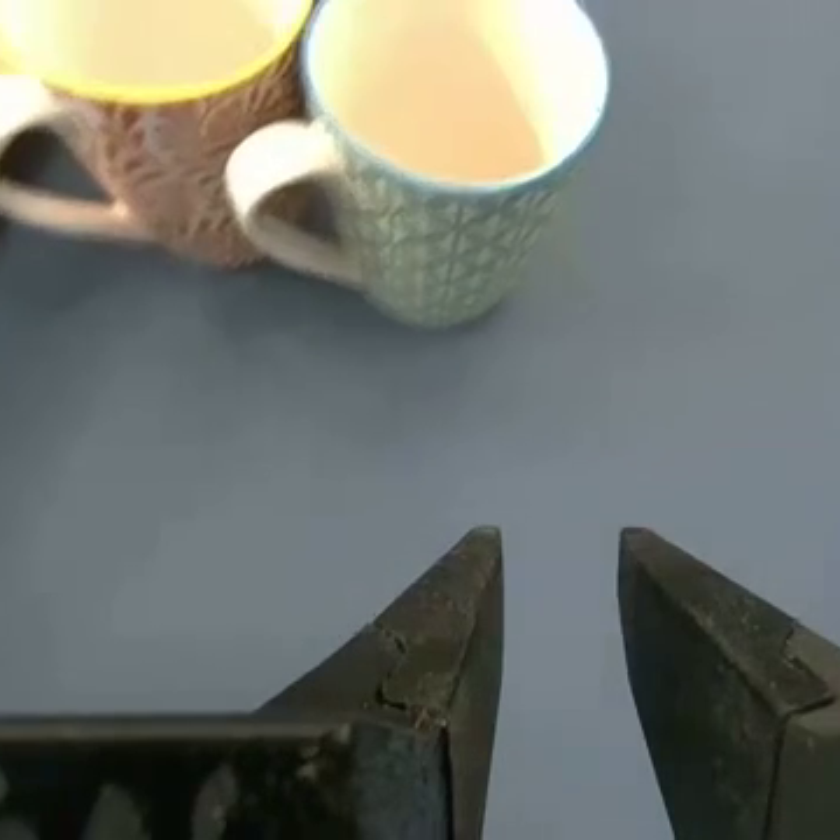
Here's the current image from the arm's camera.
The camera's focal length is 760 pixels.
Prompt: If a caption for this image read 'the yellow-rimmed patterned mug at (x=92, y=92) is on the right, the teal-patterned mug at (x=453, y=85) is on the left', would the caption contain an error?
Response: yes

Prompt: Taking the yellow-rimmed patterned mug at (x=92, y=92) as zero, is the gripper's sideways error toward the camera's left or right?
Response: right

